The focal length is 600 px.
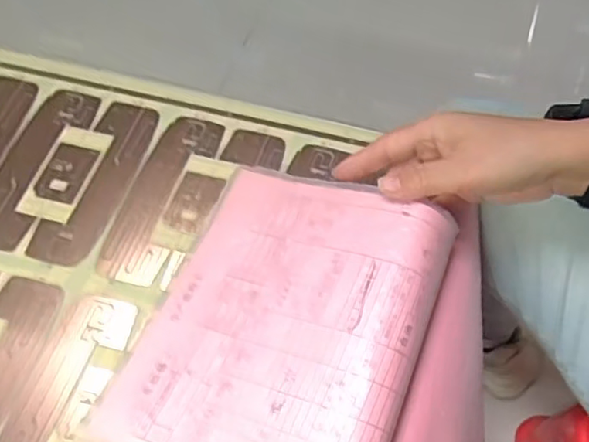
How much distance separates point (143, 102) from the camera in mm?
528

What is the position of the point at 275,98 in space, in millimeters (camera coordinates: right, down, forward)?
(-34, -323, 1780)

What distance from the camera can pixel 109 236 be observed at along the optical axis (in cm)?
46.8

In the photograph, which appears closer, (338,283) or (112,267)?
(338,283)

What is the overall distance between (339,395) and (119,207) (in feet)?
0.751

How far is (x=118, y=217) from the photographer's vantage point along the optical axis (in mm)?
477

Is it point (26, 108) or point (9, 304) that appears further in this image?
point (26, 108)

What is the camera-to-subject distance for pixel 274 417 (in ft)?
1.161

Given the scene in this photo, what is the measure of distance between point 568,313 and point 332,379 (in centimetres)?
23.5

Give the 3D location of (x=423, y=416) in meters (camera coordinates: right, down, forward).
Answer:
(0.085, 0.130, 0.382)

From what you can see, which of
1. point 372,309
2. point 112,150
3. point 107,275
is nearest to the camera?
point 372,309

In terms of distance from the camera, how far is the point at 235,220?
1.481ft

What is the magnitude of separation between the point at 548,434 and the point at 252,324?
43.9 centimetres

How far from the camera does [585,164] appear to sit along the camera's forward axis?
354 millimetres

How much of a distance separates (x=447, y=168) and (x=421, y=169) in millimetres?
16

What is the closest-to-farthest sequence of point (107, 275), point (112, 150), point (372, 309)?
point (372, 309)
point (107, 275)
point (112, 150)

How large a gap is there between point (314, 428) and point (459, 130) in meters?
0.201

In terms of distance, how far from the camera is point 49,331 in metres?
0.438

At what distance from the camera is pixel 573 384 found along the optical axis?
0.494 metres

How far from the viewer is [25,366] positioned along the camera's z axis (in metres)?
0.427

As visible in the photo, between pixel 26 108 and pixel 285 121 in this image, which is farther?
pixel 26 108

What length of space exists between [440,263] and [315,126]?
161 mm

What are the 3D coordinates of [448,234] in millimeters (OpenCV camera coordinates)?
(102, 9, 391)
